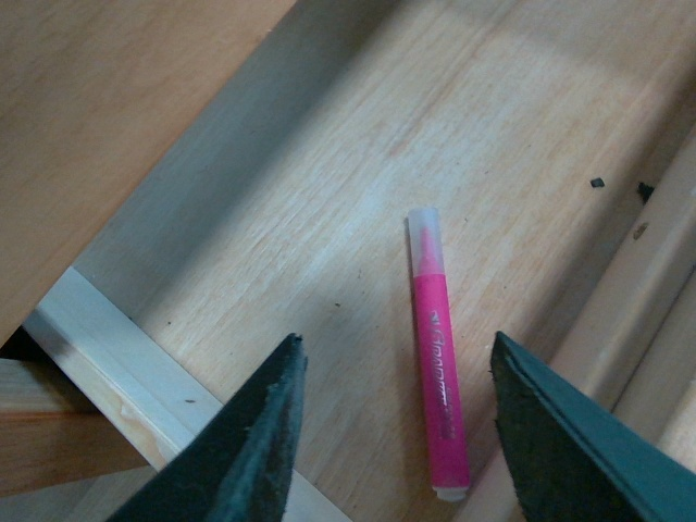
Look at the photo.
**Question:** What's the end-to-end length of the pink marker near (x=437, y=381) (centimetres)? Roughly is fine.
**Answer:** roughly 14 centimetres

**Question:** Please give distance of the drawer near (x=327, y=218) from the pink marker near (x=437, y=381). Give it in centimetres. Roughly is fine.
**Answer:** roughly 11 centimetres

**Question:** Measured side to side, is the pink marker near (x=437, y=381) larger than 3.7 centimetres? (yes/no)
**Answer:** no

